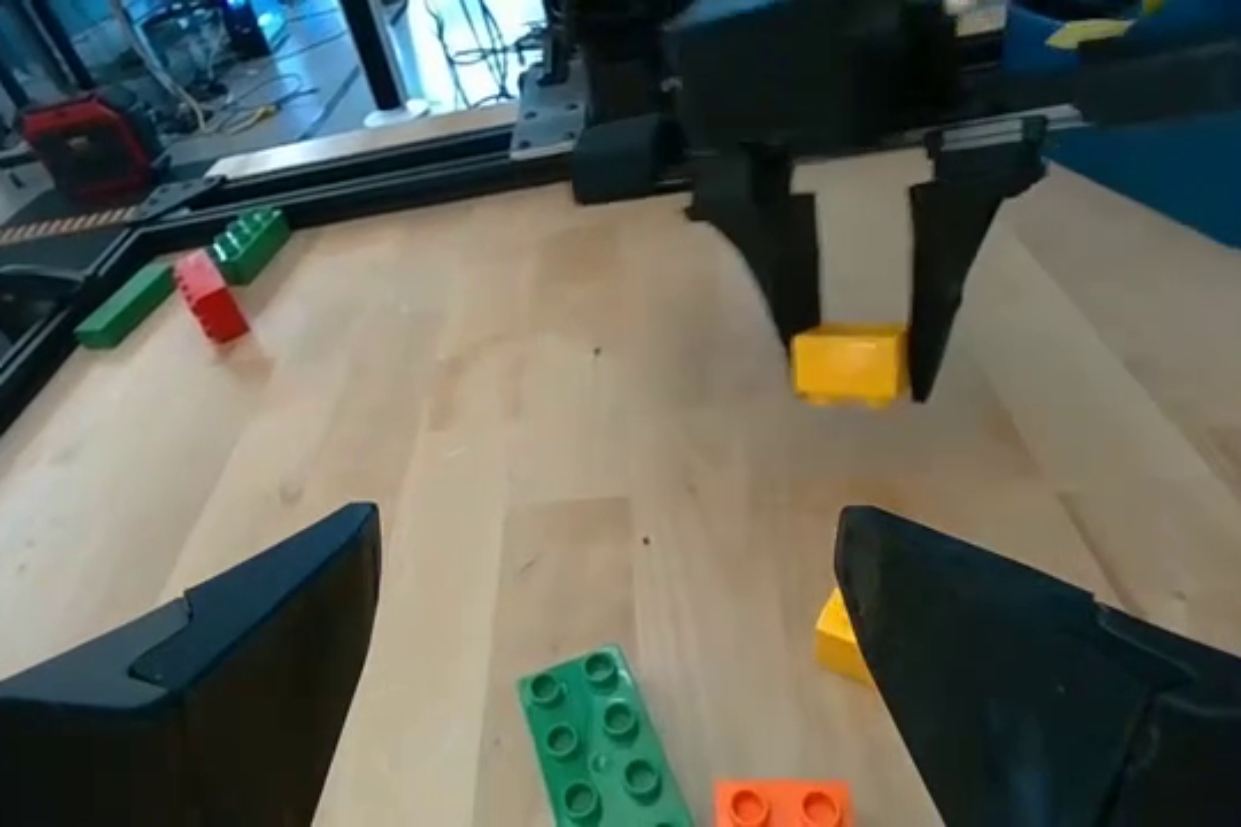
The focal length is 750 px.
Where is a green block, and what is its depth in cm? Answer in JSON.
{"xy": [598, 747], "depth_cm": 19.3}
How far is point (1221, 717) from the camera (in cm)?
5.3
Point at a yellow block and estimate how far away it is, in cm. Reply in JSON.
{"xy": [849, 357], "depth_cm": 23.1}
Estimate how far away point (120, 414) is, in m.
0.399
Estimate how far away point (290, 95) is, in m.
3.784
